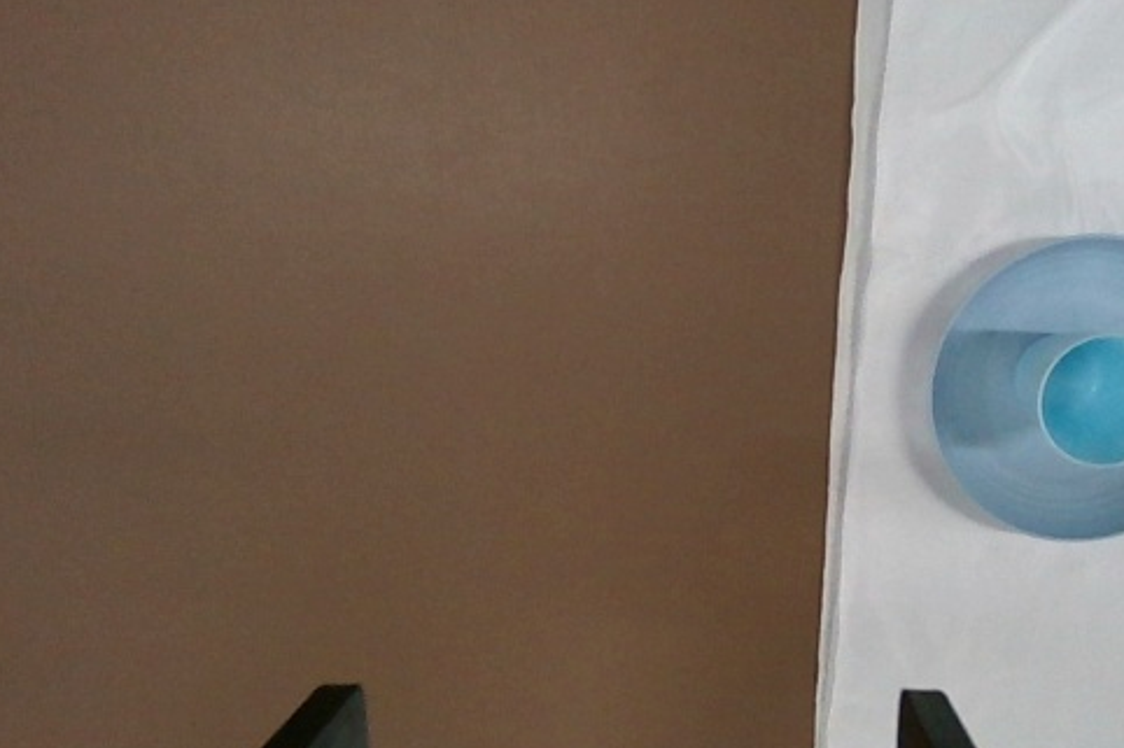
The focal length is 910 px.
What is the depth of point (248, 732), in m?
0.663
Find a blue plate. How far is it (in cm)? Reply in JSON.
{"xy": [1087, 285], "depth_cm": 57.3}
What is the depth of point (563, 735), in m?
0.654
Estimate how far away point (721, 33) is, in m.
0.556
